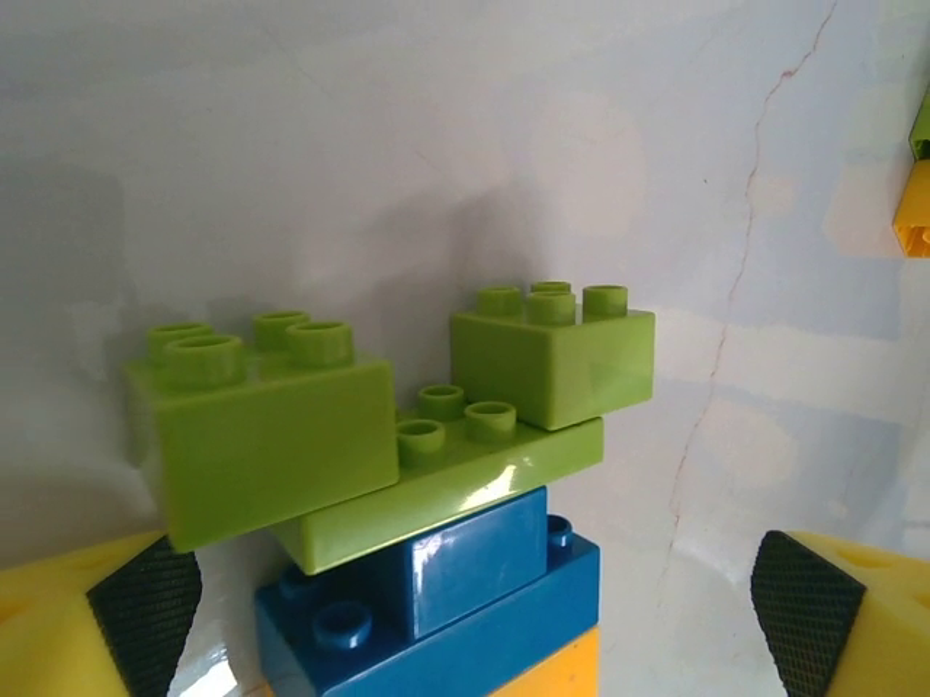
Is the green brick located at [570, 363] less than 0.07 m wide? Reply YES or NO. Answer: YES
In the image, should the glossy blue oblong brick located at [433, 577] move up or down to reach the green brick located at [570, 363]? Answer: Up
